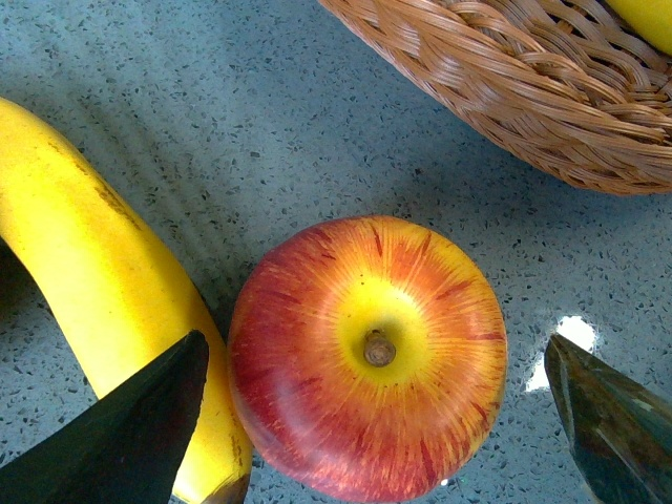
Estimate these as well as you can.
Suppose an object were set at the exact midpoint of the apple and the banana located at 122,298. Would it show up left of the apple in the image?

Yes.

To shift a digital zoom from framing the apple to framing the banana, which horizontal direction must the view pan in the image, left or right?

Left.

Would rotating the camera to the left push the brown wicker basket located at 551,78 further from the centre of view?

Yes.

